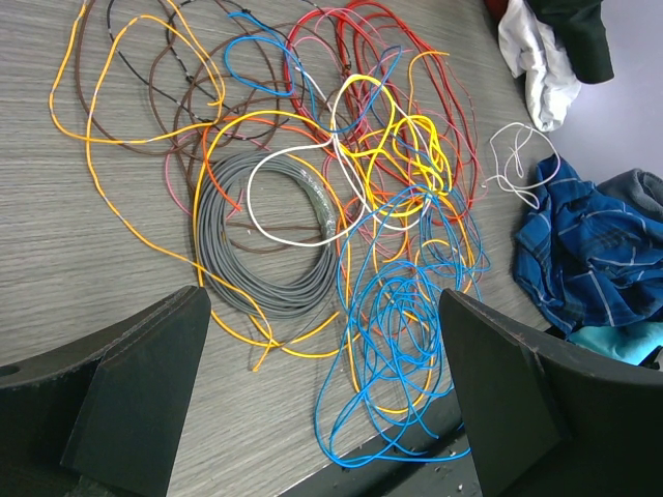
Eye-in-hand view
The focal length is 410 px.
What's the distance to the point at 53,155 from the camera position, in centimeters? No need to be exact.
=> 22 centimeters
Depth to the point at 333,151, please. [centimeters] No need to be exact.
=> 35 centimeters
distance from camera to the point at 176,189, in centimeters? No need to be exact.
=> 26 centimeters
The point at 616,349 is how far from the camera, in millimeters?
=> 516 millimeters
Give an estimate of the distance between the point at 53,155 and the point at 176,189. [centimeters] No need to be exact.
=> 7 centimeters
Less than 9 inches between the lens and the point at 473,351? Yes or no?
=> yes
